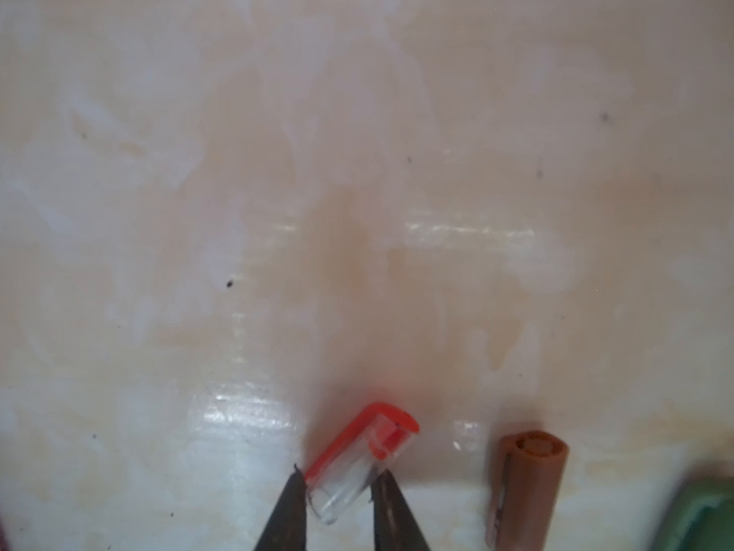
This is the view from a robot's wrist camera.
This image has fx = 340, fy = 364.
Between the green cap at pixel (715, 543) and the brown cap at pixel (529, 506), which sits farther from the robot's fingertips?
The green cap

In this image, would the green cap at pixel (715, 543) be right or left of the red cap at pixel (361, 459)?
Right

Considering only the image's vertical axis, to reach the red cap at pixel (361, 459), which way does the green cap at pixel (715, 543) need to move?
Up

